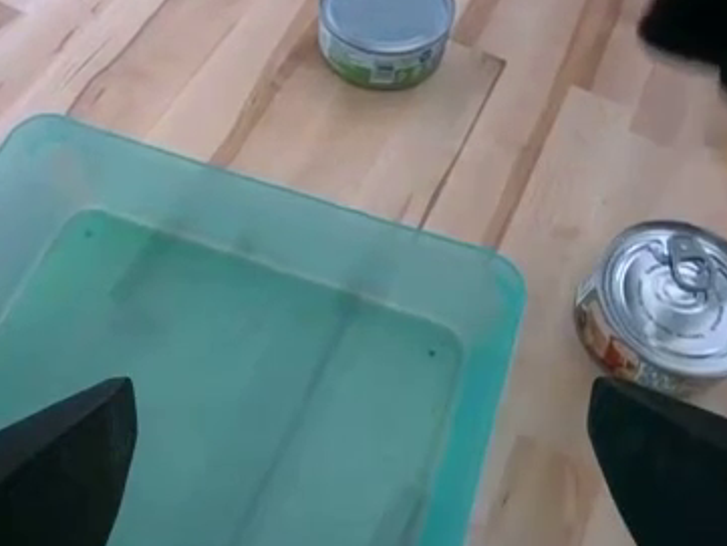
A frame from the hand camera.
1. The surface at (75, 514) or the surface at (500, 127), farther from camera?
Options: the surface at (500, 127) | the surface at (75, 514)
the surface at (500, 127)
2. In the actual world, the surface at (141, 210) is how far from the surface at (75, 514)?
Options: 61.7 cm | 29.6 cm
29.6 cm
3. Depth of the surface at (556, 512) from the viewer?
Options: 46.6 cm | 30.9 cm | 13.6 cm | 20.5 cm
30.9 cm
4. What's the 3D distance the surface at (369, 377) to the surface at (9, 311)?
Options: 19.3 cm | 33.7 cm | 102.8 cm | 58.9 cm
19.3 cm
5. how far away is the surface at (369, 377) from the camera in this shot
Options: 66.6 cm | 94.4 cm | 33.2 cm | 47.0 cm
33.2 cm
6. Give the depth of the surface at (246, 268) relative to the camera.
Options: 157.1 cm | 35.4 cm | 330.8 cm | 74.6 cm
35.4 cm
